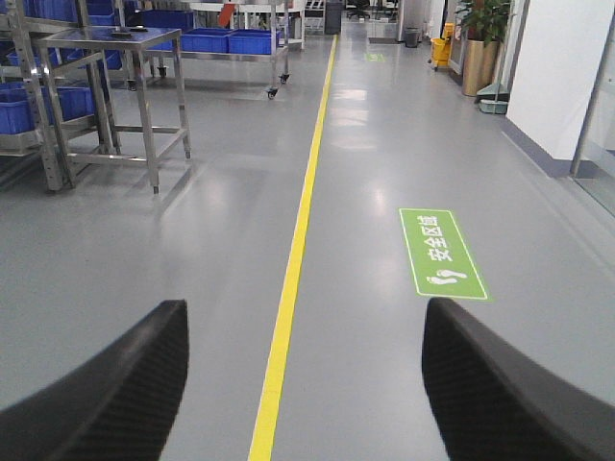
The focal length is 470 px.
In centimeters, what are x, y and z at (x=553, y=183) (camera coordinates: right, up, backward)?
(150.6, 19.8, -293.6)

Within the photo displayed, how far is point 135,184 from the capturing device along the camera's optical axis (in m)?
2.747

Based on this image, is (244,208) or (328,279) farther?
(244,208)

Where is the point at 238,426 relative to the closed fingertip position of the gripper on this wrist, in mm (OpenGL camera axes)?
(-186, -545, -1182)

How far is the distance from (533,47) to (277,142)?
1932 millimetres

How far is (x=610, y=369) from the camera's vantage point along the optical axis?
1432 mm

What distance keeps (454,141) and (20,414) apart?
3.789 m

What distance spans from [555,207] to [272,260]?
1.636 m

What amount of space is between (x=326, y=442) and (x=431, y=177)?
2031mm

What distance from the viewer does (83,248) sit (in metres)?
2.115

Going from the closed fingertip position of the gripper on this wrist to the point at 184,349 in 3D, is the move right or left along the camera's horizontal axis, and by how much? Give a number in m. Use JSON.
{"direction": "left", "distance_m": 0.029}

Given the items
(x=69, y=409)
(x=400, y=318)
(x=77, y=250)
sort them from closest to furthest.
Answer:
(x=69, y=409) → (x=400, y=318) → (x=77, y=250)

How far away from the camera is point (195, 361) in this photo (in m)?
1.512

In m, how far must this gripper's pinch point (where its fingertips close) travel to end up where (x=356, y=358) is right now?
1.493

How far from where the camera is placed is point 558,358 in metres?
1.475

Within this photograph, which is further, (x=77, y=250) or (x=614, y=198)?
(x=614, y=198)

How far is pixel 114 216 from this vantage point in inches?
94.16

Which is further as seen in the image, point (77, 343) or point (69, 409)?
point (77, 343)

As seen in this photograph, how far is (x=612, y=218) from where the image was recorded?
2.531 m

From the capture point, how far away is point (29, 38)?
2248mm

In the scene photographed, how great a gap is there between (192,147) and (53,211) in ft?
3.766

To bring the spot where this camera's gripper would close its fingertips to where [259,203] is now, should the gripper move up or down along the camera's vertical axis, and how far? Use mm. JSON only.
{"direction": "up", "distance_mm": 100}

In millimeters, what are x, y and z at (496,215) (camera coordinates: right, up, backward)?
(996, 2, -2516)

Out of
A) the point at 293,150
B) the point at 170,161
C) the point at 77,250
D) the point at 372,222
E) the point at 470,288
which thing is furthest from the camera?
the point at 293,150

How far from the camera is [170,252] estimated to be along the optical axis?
6.880 ft

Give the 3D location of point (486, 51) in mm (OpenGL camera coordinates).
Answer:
(1801, 1658, -4804)

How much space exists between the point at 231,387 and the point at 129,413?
1436 mm
